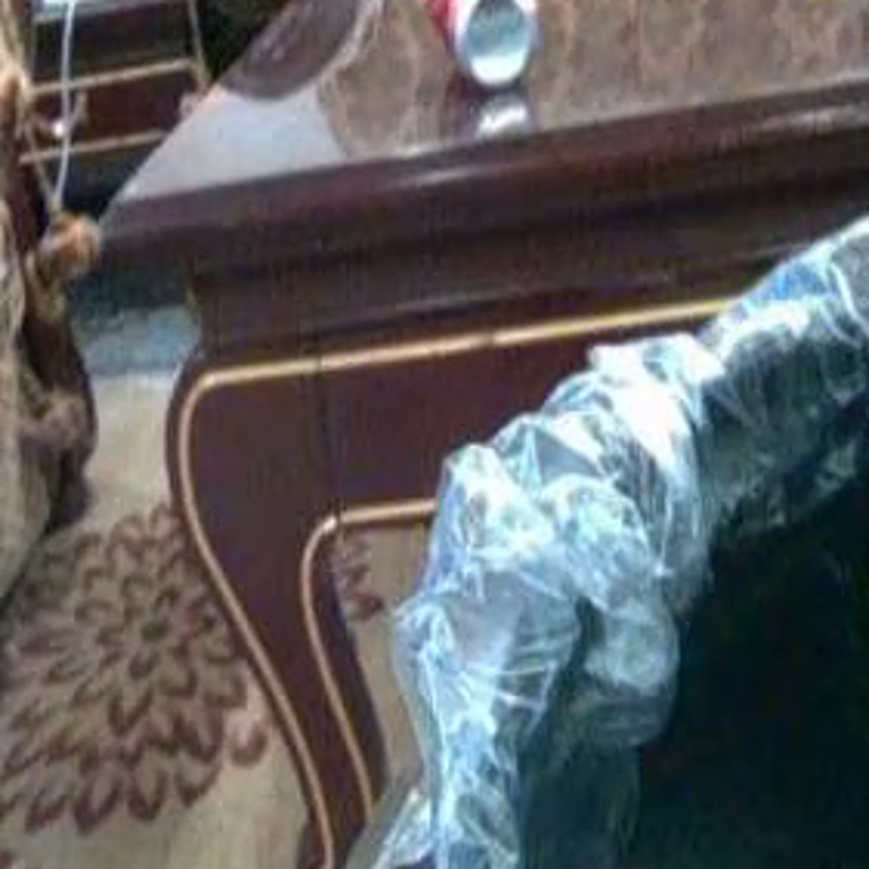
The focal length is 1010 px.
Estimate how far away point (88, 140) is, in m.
1.95
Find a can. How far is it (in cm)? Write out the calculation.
Position in the image: (490, 13)
Opposite edges: (451, 42), (534, 1)
Size in the image = sqrt((534 - 451)^2 + (42 - 1)^2) = 93 px
Real size ≈ 6.1 cm
Depth = focal length * real size / size in the image = 1010 * 6.1 / 93 = 66.2 cm
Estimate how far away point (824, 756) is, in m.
0.27
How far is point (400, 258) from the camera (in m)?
0.67
